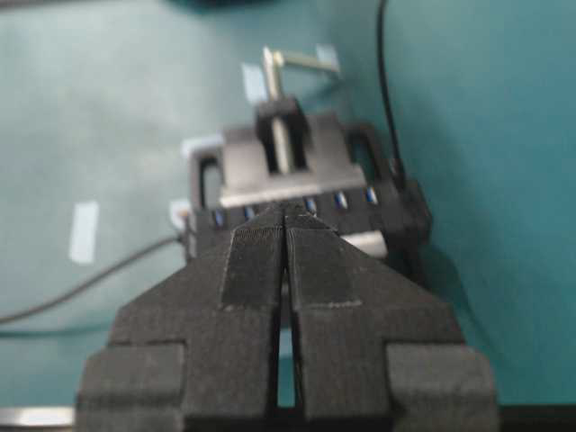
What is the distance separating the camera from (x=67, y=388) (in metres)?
0.384

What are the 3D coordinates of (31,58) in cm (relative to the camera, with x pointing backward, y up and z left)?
(-62.7, 17.8, 27.1)

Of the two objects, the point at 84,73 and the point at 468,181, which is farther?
the point at 84,73

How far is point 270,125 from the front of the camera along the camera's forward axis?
1.553ft

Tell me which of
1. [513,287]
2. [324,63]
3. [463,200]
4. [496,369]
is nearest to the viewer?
[496,369]

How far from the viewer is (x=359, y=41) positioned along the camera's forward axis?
0.597m

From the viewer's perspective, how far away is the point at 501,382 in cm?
36.4

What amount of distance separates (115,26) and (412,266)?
446mm

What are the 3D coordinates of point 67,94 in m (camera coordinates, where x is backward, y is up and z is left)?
(-0.582, 0.130, 0.217)

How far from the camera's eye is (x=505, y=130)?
0.504 meters

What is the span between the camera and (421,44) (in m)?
0.591

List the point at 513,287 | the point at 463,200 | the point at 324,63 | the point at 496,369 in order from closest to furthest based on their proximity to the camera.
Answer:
1. the point at 496,369
2. the point at 513,287
3. the point at 463,200
4. the point at 324,63

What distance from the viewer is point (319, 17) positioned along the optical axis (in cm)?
63.1

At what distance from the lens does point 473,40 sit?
58.6cm

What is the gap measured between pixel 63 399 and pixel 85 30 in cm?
43.8

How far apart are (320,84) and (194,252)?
25.8cm

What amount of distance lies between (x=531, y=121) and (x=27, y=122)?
465 mm

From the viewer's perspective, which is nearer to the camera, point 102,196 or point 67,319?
point 67,319

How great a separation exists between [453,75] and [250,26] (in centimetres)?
22.3

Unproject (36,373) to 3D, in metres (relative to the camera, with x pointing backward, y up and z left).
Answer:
(-0.393, -0.101, 0.167)

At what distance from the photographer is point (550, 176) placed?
46.6 centimetres

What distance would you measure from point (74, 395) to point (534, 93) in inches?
17.98

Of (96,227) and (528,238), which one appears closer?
(528,238)
